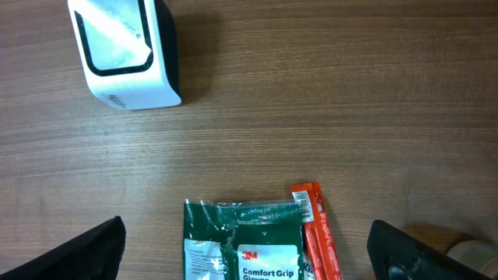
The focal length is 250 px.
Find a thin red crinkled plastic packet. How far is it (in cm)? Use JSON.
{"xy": [306, 191], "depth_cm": 27.0}
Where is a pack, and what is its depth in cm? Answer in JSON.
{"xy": [243, 236], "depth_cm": 26.1}
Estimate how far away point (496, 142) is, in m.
0.260
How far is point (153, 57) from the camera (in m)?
0.247
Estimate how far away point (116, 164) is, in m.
0.315
